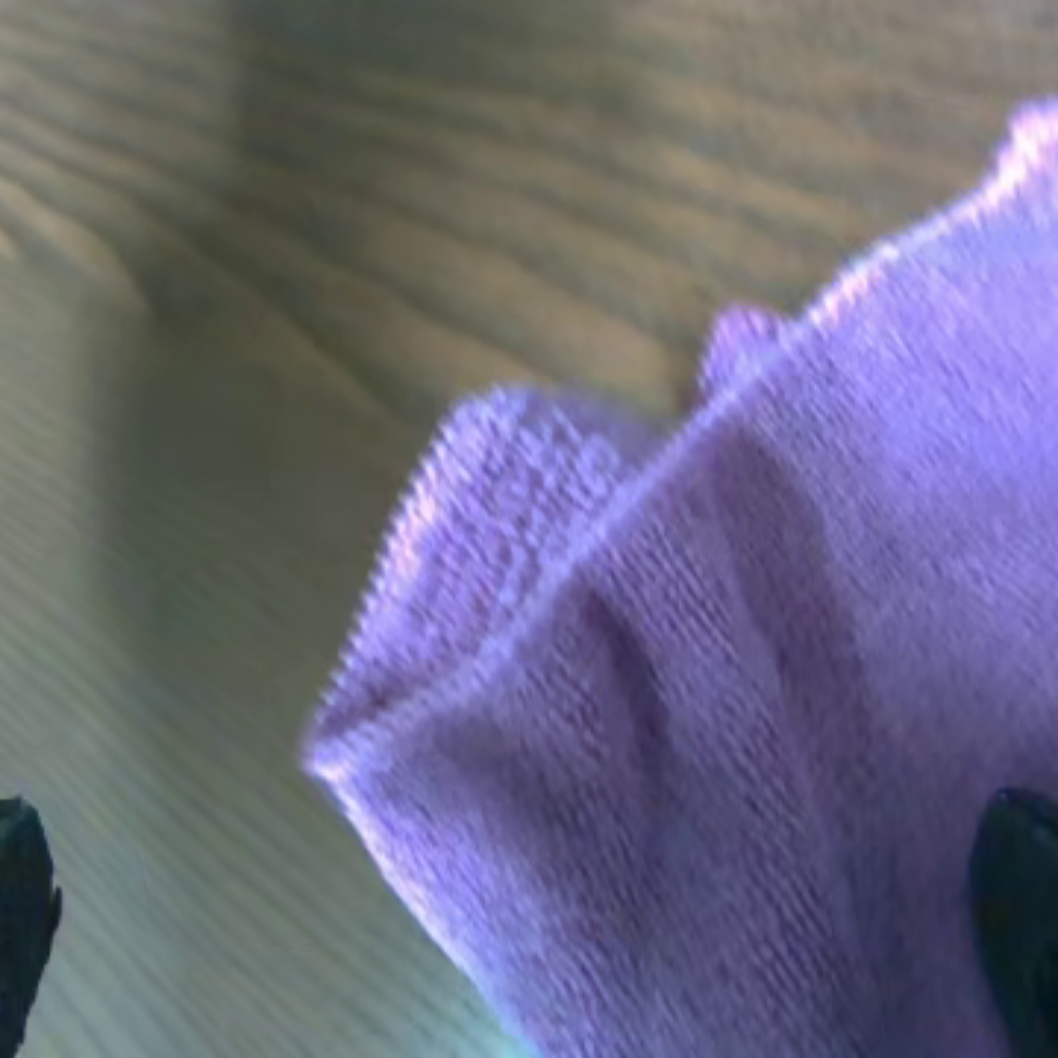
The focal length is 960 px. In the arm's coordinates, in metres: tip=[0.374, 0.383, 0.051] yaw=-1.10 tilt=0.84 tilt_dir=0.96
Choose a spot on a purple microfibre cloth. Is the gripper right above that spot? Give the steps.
Purple microfibre cloth: pixel (1047, 642)
Spot straight below the gripper: (667, 853)
Error right in the image ≈ 0.053 m
Error up in the image ≈ 0.027 m
Image right, in the arm's axes = (cos(yaw), sin(yaw)) = (cos(-1.10), sin(-1.10)) = (0.454, -0.891)
Image up, in the arm's axes = (-sin(yaw), cos(yaw)) = (0.891, 0.454)
Move = error right · image right + error up · image up = 0.053 · (0.454, -0.891) + 0.027 · (0.891, 0.454) = (0.048, -0.035) m
Goal = tip + move = (0.374, 0.383) + (0.048, -0.035) = (0.422, 0.348) m
Length of the move = √(0.048² + (-0.035)²) = 0.059 m
Lined up (within 0.02 m)? 0.059 ≥ 0.02, so no
